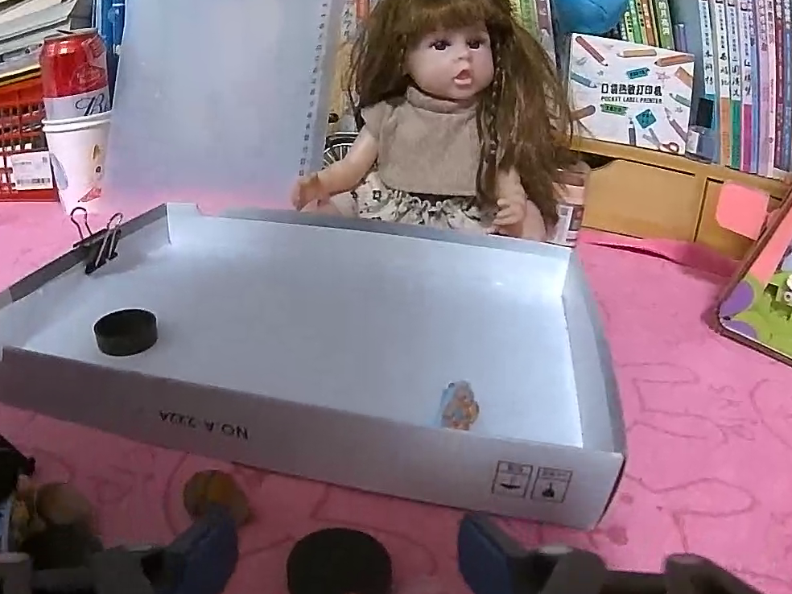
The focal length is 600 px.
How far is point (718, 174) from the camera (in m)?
0.45
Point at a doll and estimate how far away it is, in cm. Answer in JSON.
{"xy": [464, 136], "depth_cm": 43.2}
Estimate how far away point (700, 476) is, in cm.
23.0
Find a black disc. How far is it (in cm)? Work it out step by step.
Position in the image: (335, 561)
Edges: (286, 575), (392, 575)
Span in pixels = 392 - 286 = 106 px
Physical span ≈ 3.3 cm
Depth = focal length * physical span / span in pixels = 600 * 3.3 / 106 = 18.7 cm
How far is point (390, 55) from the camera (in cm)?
40.8
